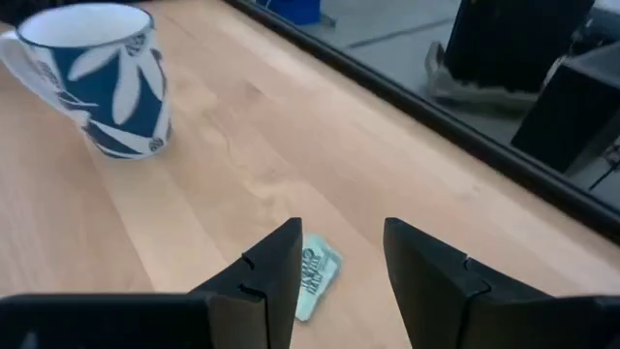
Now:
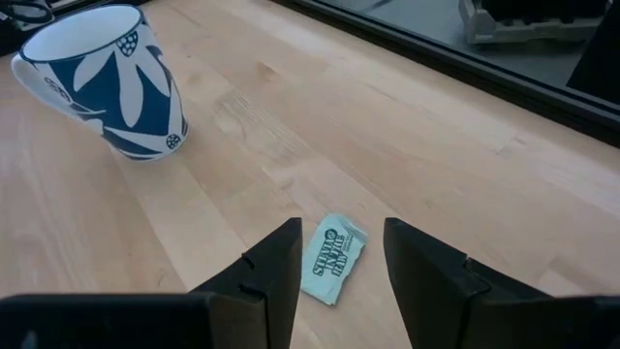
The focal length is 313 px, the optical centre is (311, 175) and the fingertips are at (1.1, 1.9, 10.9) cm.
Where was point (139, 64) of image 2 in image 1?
[140, 65]
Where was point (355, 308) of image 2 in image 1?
[326, 326]
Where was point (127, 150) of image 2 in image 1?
[106, 147]
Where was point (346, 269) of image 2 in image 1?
[321, 287]
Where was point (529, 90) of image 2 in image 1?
[484, 145]
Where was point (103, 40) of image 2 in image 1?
[109, 36]
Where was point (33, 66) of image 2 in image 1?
[29, 48]
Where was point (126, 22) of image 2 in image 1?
[135, 23]
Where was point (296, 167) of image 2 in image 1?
[278, 186]
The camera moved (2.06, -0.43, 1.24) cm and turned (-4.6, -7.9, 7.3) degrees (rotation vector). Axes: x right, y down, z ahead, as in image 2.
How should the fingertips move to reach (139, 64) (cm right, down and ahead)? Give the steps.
Match in image 1: (140, 65)
Lens distortion: small
Without the rotation = (140, 65) rotated by (4.6, 7.9, -7.3) degrees = (175, 64)
Disparity in x = 175 − 139 = 36 px
Pixels from centre = 175 − 311 = -136 px
Depth = (focal length × move right − pixels from centre × move ahead) / disparity = (313 × 2.06 − (-136) × 1.24) / 36 = (644.78 − (-168.64)) / 36 = 813.42 / 36 = 22.6 cm
Right of the camera ≈ -12.6 cm
Down from the camera ≈ -8.1 cm
From the fingertips = (right, down, depth) − fingertips = (-12.6, -8.1, 22.6) − (1.1, 1.9, 10.9) = (-13.7, -10.0, 11.7) cm
If I closed now, would that point be between the fingertips? no
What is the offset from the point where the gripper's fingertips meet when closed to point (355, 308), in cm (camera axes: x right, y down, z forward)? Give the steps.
Match in image 1: (326, 326)
Lens distortion: small
Without the rotation = (326, 326) rotated by (4.6, 7.9, -7.3) degrees = (386, 293)
Disparity in x = 386 − 355 = 31 px
Pixels from centre = 386 − 311 = 75 px
Depth = (focal length × move right − pixels from centre × move ahead) / disparity = (313 × 2.06 − 75 × 1.24) / 31 = (644.78 − 93) / 31 = 551.78 / 31 = 17.8 cm
Right of the camera = (x − centre x) × depth / focal length = (355 − 311) × 17.8 / 313 = 2.5 cm
Down from the camera = (y − centre y) × depth / focal length = (308 − 175) × 17.8 / 313 = 7.6 cm
From the fingertips = (right, down, depth) − fingertips = (2.5, 7.6, 17.8) − (1.1, 1.9, 10.9) = (1.4, 5.7, 6.9) cm
If I closed now, would that point be between the fingertips? no
